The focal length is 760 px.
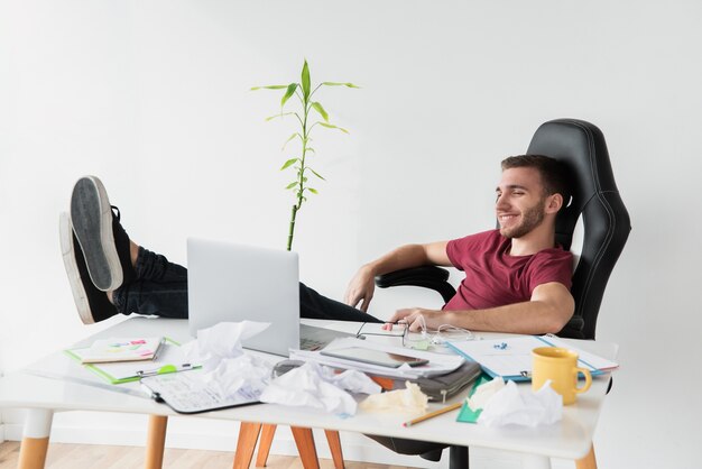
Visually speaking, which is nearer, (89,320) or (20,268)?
(89,320)

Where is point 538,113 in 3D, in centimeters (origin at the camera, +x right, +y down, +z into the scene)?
(64, -41, 258)

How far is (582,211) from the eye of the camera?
206cm

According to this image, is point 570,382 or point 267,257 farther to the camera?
point 267,257

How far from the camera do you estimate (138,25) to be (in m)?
2.80

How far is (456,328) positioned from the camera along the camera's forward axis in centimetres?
175

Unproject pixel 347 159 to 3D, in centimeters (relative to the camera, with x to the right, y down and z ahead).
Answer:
(-1, -27, 273)

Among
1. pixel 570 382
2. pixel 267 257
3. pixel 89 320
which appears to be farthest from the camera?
pixel 89 320

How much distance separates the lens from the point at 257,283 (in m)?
1.53

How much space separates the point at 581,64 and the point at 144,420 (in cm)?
206

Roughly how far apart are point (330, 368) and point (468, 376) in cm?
25

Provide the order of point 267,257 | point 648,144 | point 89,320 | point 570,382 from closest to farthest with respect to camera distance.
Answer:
point 570,382
point 267,257
point 89,320
point 648,144

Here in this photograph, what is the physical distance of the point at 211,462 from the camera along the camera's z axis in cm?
279

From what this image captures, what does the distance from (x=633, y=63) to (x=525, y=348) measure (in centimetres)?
138

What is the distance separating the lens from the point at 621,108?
8.22 feet

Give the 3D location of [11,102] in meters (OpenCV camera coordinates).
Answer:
(-1.29, -0.50, 2.87)

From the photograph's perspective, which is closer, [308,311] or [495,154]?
[308,311]

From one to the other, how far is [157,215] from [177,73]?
539 millimetres

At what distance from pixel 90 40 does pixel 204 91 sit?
477 mm

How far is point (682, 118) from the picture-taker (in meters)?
2.46

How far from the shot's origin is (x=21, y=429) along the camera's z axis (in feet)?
9.66

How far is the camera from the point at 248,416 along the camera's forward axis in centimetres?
120

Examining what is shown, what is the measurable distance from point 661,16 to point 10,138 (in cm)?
237
